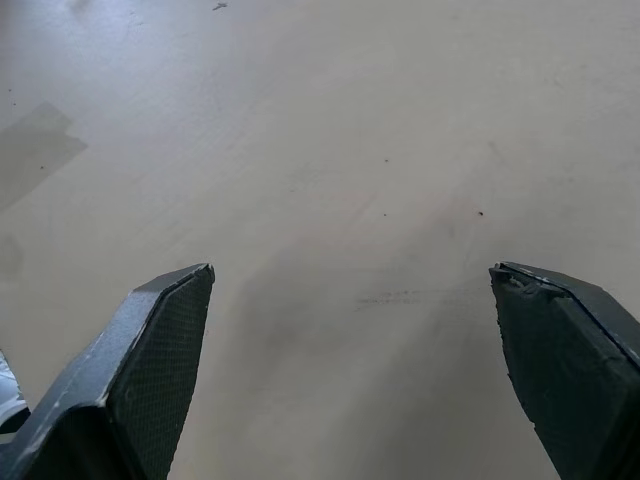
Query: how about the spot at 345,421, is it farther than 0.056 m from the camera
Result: yes
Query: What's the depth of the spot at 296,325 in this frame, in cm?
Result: approximately 11.5 cm
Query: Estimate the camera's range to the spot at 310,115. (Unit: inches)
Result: approximately 6.3 in
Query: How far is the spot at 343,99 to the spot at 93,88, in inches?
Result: approximately 5.3 in
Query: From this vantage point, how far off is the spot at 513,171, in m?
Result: approximately 0.130 m
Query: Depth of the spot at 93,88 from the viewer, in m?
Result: approximately 0.202 m
